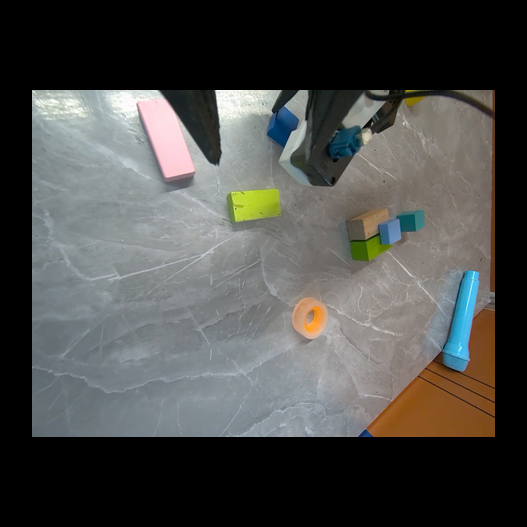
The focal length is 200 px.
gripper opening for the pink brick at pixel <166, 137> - 3.0 cm
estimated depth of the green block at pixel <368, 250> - 29.7 cm
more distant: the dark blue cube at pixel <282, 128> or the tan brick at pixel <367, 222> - the tan brick
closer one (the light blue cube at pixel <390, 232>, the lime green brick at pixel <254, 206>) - the lime green brick
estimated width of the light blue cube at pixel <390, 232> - 3.3 cm
